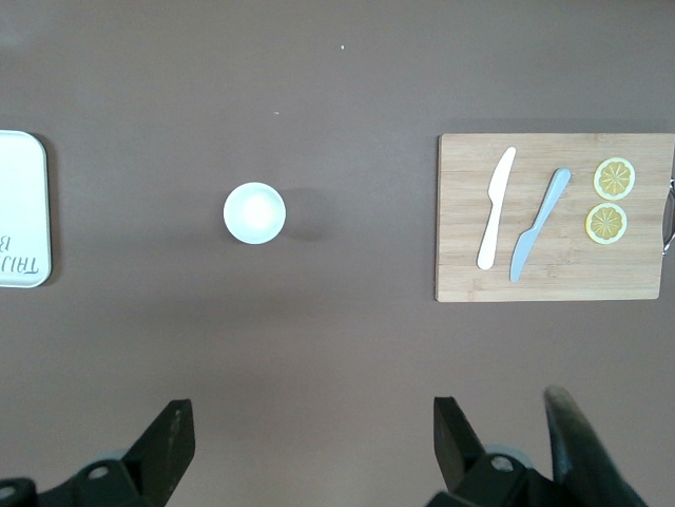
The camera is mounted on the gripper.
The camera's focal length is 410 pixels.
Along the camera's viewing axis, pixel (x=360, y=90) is 56.4 cm out.
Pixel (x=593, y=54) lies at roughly 55.9 cm from the camera.
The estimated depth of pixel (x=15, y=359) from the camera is 60.8 cm.
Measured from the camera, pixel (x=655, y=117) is 57.1 cm away.
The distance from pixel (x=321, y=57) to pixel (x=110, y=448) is 66.3 cm.
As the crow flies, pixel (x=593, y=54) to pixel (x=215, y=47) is 52.0 cm.
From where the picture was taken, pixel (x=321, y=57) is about 55.7 cm away.
